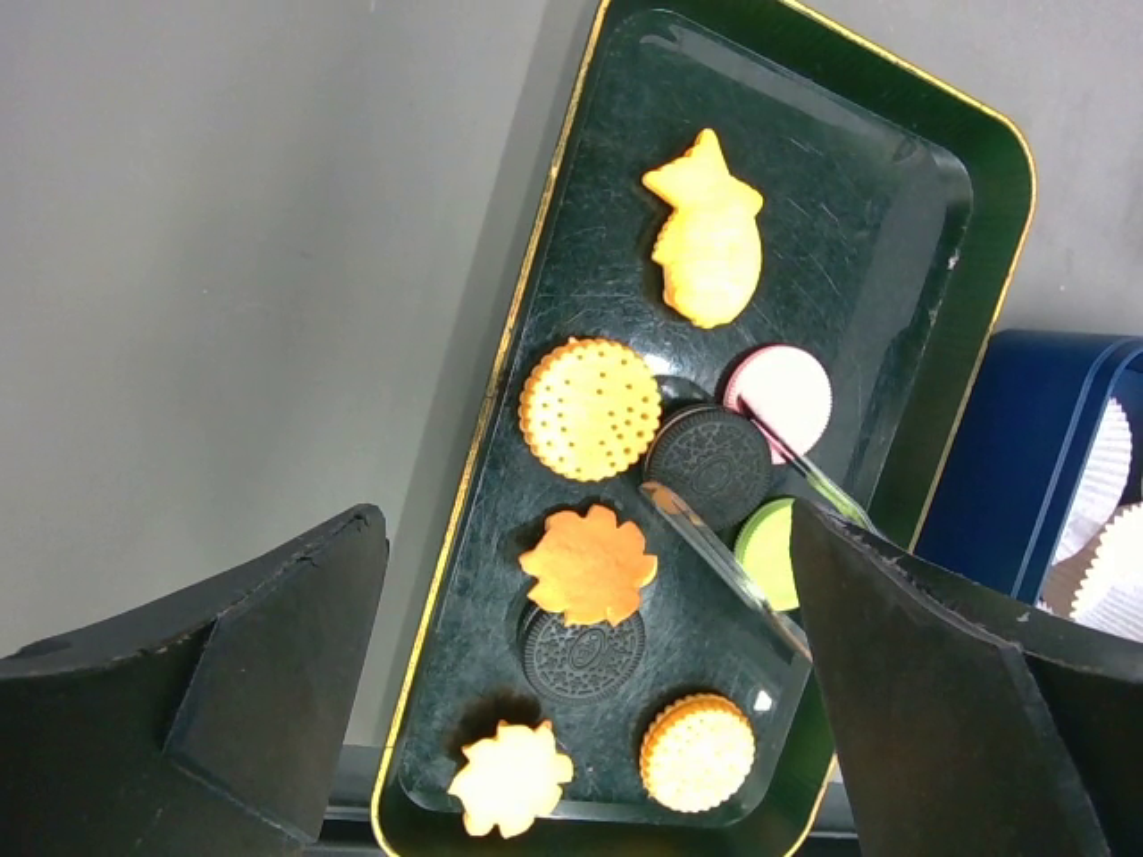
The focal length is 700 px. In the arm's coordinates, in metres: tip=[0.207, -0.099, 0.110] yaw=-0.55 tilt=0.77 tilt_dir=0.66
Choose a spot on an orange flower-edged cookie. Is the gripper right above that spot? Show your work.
Orange flower-edged cookie: pixel (590, 563)
Where the gripper would land: (498, 445)
Error right in the picture ≈ 0.026 m
Error up in the picture ≈ -0.039 m
Picture right, in the arm's axes = (cos(yaw), sin(yaw)) = (cos(-0.55), sin(-0.55)) = (0.853, -0.523)
Picture up, in the arm's axes = (-sin(yaw), cos(yaw)) = (0.523, 0.853)
Move = error right · picture right + error up · picture up = 0.026 · (0.853, -0.523) + (-0.039) · (0.523, 0.853) = (0.002, -0.047) m
Goal = tip + move = (0.207, -0.099) + (0.002, -0.047) = (0.209, -0.146) m
Length of the move = √(0.002² + (-0.047)²) = 0.047 m
Lined up (within 0.02 m)? 0.047 ≥ 0.02, so no
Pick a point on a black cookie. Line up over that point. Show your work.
Black cookie: pixel (708, 454)
Where the gripper would land: (498, 445)
Error right in the picture ≈ 0.071 m
Error up in the picture ≈ -0.005 m
Picture right, in the arm's axes = (cos(yaw), sin(yaw)) = (cos(-0.55), sin(-0.55)) = (0.853, -0.523)
Picture up, in the arm's axes = (-sin(yaw), cos(yaw)) = (0.523, 0.853)
Move = error right · picture right + error up · picture up = 0.071 · (0.853, -0.523) + (-0.005) · (0.523, 0.853) = (0.058, -0.041) m
Goal = tip + move = (0.207, -0.099) + (0.058, -0.041) = (0.265, -0.140) m
Length of the move = √(0.058² + (-0.041)²) = 0.071 m
Lined up before the move (within 0.02 m)? 0.071 ≥ 0.02, so no
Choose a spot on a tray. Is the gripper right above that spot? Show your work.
Tray: pixel (895, 183)
Where the gripper would land: (498, 445)
Error right in the picture ≈ 0.155 m
Error up in the picture ≈ 0.094 m
Picture right, in the arm's axes = (cos(yaw), sin(yaw)) = (cos(-0.55), sin(-0.55)) = (0.853, -0.523)
Picture up, in the arm's axes = (-sin(yaw), cos(yaw)) = (0.523, 0.853)
Move = error right · picture right + error up · picture up = 0.155 · (0.853, -0.523) + 0.094 · (0.523, 0.853) = (0.181, -0.001) m
Goal = tip + move = (0.207, -0.099) + (0.181, -0.001) = (0.388, -0.100) m
Length of the move = √(0.181² + (-0.001)²) = 0.181 m
Lined up (within 0.02 m)? 0.181 ≥ 0.02, so no
